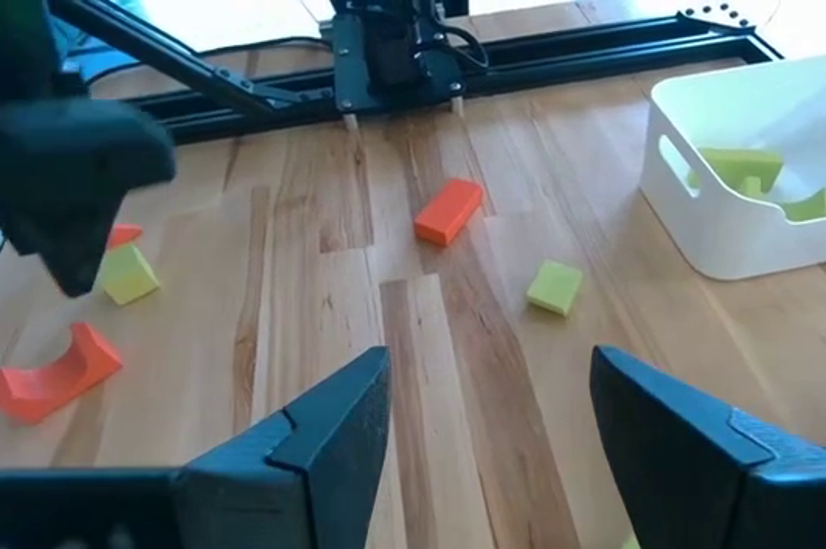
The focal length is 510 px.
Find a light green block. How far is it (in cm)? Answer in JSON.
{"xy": [551, 293], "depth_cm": 33.9}
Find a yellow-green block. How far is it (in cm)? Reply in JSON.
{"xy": [126, 278], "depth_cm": 37.0}
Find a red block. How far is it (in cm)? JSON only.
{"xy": [455, 203], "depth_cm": 40.6}
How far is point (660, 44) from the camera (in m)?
0.537
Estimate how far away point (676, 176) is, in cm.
35.4
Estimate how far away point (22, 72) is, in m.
0.206
